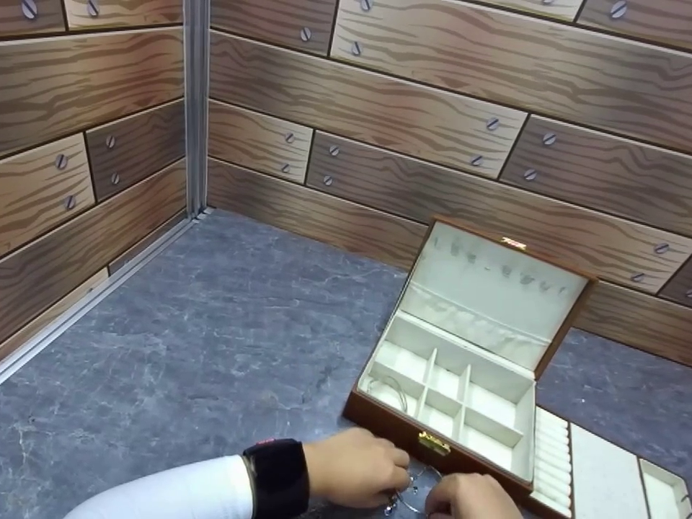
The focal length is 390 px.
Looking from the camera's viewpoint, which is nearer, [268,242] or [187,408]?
[187,408]

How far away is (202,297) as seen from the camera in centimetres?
65.2

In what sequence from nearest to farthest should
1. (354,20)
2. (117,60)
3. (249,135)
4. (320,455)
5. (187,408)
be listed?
1. (320,455)
2. (187,408)
3. (117,60)
4. (354,20)
5. (249,135)

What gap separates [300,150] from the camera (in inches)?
30.88

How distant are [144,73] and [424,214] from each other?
56.3cm

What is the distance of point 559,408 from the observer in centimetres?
64.1

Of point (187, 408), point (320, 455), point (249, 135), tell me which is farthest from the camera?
point (249, 135)

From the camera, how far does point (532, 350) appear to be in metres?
0.602

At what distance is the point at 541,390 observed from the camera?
66.5 centimetres

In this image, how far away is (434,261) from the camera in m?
0.618

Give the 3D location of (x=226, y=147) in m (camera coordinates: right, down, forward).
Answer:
(-0.258, -0.240, 0.822)

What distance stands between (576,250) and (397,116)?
0.420 meters

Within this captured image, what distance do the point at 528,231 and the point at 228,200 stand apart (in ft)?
2.100

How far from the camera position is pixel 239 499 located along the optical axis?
341mm

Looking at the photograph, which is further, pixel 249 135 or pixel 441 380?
pixel 249 135

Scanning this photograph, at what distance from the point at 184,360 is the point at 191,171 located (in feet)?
1.500

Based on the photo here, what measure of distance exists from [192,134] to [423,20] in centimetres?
48.9

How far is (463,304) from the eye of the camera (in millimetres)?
620

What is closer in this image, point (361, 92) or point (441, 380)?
point (441, 380)

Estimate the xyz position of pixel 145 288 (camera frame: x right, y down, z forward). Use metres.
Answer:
(-0.340, 0.048, 0.644)

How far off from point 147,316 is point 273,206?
1.217ft

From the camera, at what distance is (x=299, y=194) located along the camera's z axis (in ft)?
2.747

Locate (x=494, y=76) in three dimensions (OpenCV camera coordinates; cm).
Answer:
(23.7, -29.5, 63.9)
